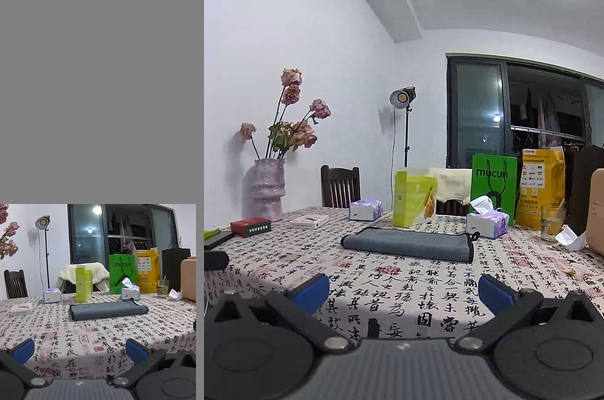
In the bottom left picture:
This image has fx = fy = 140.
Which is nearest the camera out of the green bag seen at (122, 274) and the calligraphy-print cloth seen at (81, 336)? the calligraphy-print cloth
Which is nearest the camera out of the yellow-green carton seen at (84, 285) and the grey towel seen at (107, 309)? the grey towel
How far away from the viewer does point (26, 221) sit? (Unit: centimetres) 153 centimetres
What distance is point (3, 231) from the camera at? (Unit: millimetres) 891 millimetres
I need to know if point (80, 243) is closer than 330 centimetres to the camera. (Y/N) Y
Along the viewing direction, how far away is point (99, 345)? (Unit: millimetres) 319 millimetres
